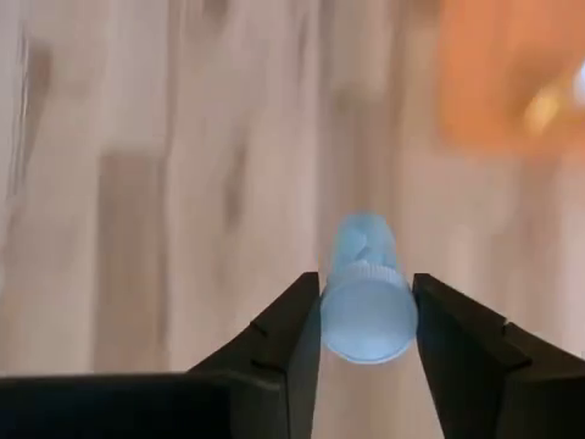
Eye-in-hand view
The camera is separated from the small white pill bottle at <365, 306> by 10.1 centimetres.
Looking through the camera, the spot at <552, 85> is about 25.0 centimetres away.
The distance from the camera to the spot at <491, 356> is 6.0 centimetres.
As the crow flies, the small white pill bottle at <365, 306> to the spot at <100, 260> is 19.9 centimetres.
